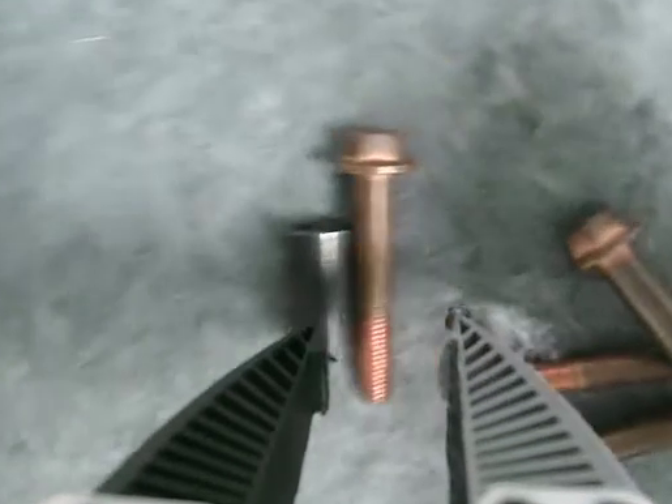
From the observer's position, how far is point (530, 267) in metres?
0.159

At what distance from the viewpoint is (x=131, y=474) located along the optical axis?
86mm

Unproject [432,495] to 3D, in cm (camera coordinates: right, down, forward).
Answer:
(2.8, 7.1, 17.2)

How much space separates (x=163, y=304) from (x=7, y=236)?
0.160 feet

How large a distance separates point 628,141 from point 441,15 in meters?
0.059

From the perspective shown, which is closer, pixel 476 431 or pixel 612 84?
pixel 476 431

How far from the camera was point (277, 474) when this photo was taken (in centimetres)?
9.6

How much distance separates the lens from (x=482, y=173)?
15.6 centimetres

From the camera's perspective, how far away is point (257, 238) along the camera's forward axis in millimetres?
165

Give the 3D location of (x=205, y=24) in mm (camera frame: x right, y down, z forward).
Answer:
(-35, -60, 158)

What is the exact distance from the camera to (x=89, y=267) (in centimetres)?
17.2

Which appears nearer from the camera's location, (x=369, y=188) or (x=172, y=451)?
(x=172, y=451)

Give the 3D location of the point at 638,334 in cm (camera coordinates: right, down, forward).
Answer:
(8.3, 2.3, 15.9)

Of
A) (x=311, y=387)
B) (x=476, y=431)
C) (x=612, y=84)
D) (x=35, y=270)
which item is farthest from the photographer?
(x=35, y=270)

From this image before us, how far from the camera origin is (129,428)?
0.586 ft

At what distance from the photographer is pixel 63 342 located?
176mm

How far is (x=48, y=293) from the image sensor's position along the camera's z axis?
17.4 cm

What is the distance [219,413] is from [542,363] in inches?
3.86

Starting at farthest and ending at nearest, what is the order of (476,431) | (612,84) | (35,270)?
(35,270)
(612,84)
(476,431)

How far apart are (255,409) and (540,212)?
0.312 ft

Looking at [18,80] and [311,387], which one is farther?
[18,80]

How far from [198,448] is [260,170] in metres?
0.087

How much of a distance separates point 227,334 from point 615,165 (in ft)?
0.380
